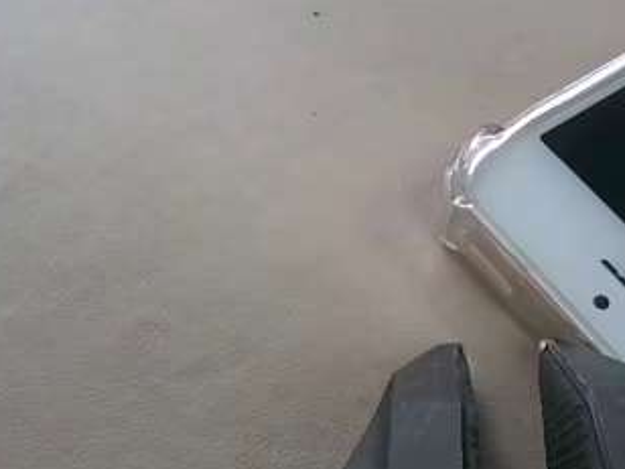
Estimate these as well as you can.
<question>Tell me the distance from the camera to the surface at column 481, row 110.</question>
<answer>about 4.9 inches</answer>
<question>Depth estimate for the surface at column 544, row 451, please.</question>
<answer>about 4.4 inches</answer>
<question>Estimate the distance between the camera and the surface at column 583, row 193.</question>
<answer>about 4.1 inches</answer>
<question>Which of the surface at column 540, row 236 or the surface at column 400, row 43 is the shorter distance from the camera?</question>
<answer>the surface at column 540, row 236</answer>
